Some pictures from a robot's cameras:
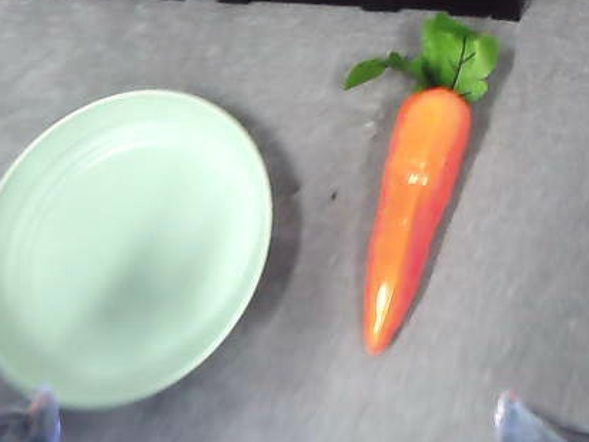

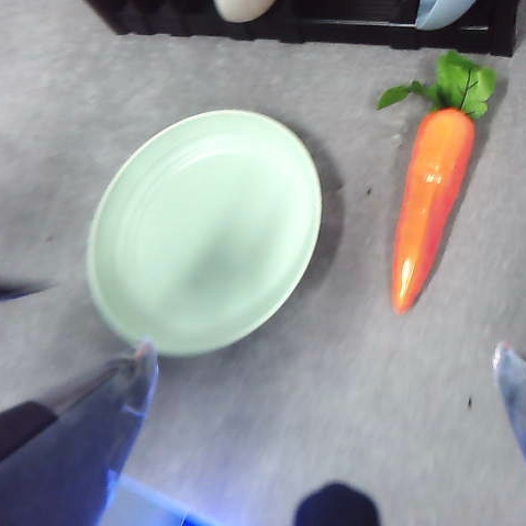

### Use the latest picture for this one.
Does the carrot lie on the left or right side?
Right.

